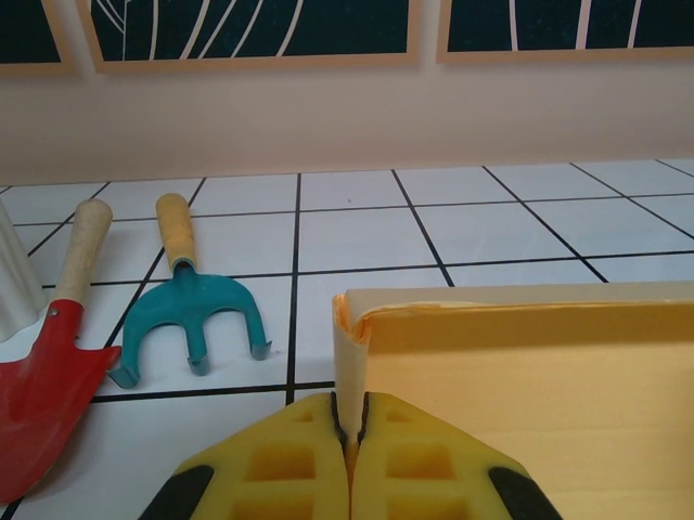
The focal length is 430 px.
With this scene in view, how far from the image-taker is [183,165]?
480 millimetres

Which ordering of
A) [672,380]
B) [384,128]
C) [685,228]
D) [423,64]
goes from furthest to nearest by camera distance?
1. [384,128]
2. [423,64]
3. [685,228]
4. [672,380]

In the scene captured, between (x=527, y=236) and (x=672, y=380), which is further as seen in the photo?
(x=527, y=236)

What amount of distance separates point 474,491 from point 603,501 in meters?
0.09

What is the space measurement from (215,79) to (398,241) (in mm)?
271

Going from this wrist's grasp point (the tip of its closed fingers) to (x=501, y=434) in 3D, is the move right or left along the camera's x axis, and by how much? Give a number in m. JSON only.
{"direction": "right", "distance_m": 0.040}

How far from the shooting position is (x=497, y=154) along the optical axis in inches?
19.56

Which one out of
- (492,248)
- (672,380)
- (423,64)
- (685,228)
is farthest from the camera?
(423,64)

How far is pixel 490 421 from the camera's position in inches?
4.41

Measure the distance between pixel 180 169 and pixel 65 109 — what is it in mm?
127

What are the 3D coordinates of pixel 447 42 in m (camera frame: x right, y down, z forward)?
(0.105, -0.227, 0.439)

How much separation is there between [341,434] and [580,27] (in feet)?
1.71

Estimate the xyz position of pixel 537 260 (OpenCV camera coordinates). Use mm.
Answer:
(134, -1, 298)

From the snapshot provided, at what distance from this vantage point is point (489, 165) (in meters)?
0.50

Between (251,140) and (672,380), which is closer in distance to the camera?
(672,380)

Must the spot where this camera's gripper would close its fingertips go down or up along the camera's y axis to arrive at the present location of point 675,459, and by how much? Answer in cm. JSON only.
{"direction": "down", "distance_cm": 2.0}

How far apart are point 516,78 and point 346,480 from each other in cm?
49.8

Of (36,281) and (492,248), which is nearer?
(36,281)

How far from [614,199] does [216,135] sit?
0.40m

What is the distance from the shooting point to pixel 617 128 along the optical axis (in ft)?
1.62

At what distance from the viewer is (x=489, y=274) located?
28.4 centimetres

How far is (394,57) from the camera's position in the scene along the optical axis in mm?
443

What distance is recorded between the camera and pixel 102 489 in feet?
0.53

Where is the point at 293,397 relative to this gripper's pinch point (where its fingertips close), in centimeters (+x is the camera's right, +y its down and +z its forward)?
(-2.5, 2.8, 10.4)

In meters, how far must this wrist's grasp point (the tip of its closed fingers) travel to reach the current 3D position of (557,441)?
0.06

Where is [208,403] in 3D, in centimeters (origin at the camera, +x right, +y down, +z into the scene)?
(-6.2, 6.5, 19.5)

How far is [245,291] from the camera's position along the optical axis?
25.9 centimetres
